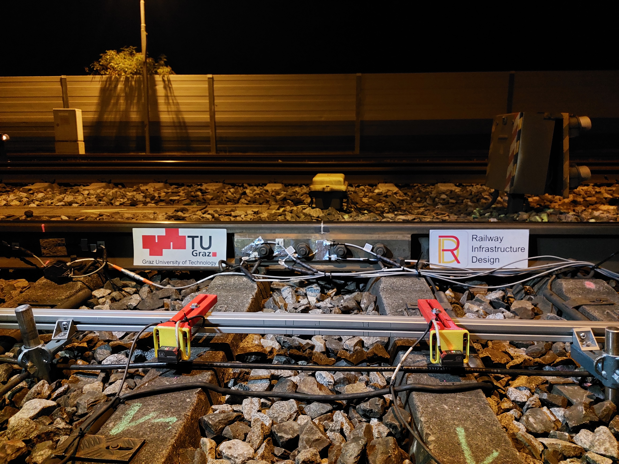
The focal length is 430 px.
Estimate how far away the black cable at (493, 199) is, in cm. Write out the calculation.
Edges: (498, 190), (484, 210)
Real size ≈ 17.4 cm
Apparent size = sqrt((498 - 484)^2 + (210 - 190)^2) = 24 px
Depth = focal length * real size / apparent size = 430 * 17.4 / 24 = 311.7 cm
